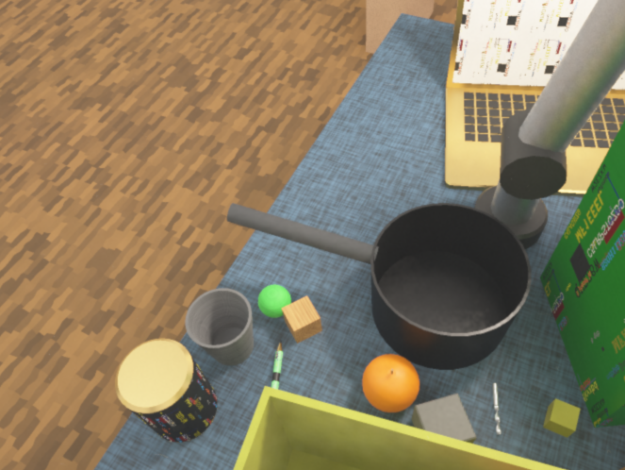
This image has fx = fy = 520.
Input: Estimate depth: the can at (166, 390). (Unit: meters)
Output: 0.481 m
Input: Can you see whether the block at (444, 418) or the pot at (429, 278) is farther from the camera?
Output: The pot
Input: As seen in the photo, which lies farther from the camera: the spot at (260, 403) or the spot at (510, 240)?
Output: The spot at (510, 240)
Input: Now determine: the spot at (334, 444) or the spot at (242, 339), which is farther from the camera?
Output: The spot at (242, 339)
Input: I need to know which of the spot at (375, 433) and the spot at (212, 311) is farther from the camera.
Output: The spot at (212, 311)
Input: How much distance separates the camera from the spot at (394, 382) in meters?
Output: 0.523 m
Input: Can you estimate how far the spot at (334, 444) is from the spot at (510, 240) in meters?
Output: 0.295 m
